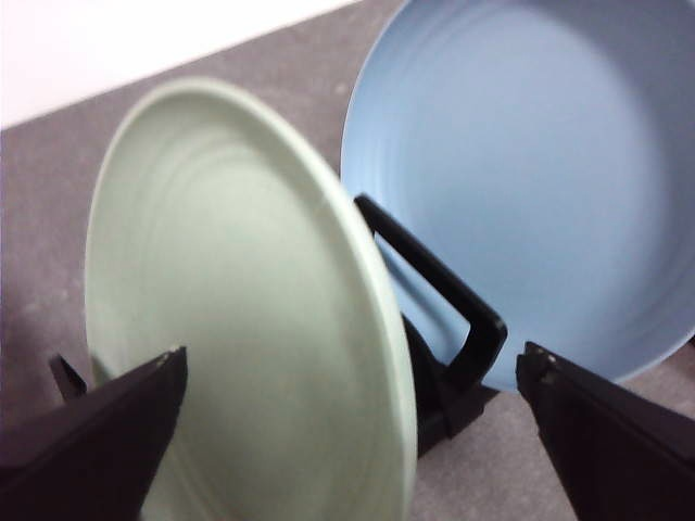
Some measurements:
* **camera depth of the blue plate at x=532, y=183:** 24 centimeters
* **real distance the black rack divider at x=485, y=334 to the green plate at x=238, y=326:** 11 centimeters
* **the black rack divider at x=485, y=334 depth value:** 22 centimeters
